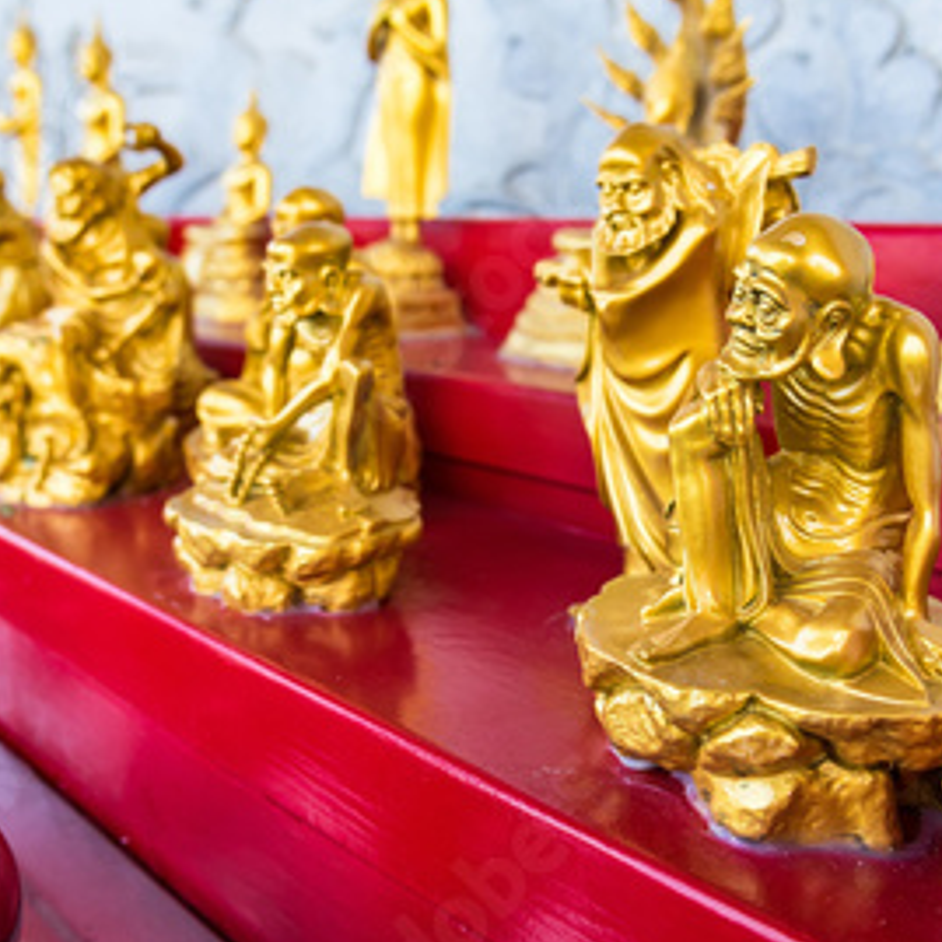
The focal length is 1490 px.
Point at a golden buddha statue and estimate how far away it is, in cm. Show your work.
Pixel: (814, 579)
Opposite edges: (793, 222), (828, 838)
Size in pixels = √((828 - 793)² + (838 - 222)²) = 617 px
True size ≈ 19.5 cm
Distance from the camera = focal length · true size / size in pixels = 1490 · 19.5 / 617 = 47.1 cm
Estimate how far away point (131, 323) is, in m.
0.88
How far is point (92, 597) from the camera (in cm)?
68.8
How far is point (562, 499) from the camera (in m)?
0.80
